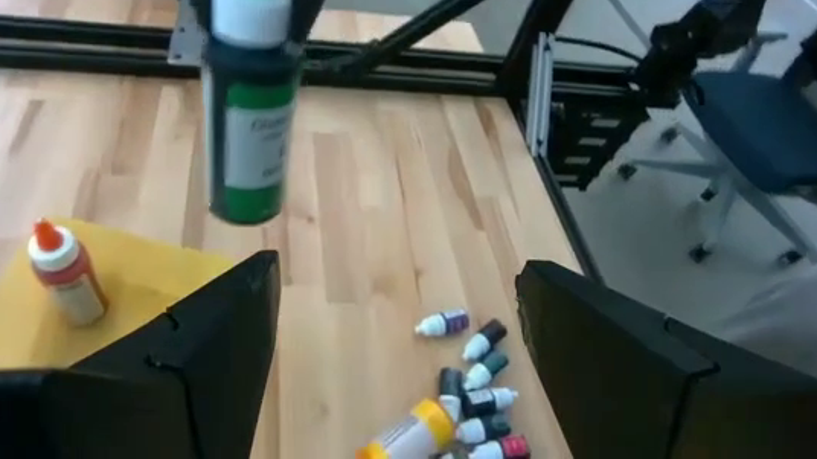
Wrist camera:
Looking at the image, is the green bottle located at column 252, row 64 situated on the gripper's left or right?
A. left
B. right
A
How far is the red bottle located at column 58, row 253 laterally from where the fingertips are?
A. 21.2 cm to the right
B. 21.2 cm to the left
B
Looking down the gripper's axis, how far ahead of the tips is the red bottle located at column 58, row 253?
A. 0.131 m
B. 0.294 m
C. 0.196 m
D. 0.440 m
C
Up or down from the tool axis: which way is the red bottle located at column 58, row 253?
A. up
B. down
B
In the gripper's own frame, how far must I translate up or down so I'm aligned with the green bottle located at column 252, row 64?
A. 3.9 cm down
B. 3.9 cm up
B
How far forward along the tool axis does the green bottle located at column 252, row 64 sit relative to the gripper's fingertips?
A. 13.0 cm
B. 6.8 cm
B
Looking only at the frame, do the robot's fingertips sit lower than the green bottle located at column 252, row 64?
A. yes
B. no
A
